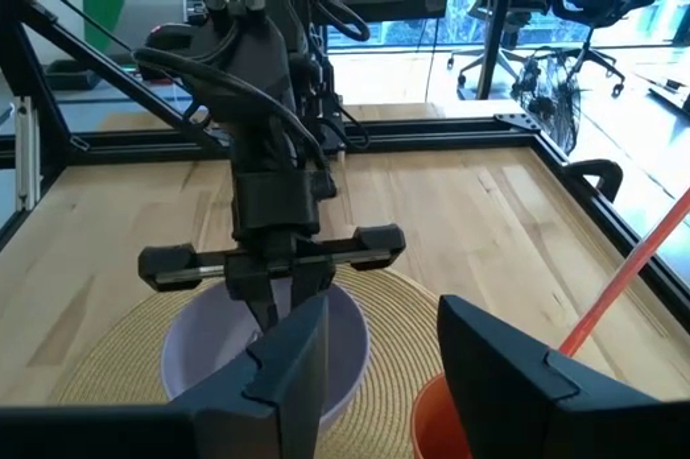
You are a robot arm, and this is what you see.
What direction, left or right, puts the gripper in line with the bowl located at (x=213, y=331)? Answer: Confirmed: left.
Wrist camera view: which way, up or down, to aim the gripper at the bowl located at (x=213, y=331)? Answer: It's down.
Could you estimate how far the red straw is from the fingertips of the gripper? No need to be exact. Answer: Approximately 164 millimeters.
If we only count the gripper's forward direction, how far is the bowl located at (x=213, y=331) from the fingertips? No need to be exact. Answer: 198 millimeters.
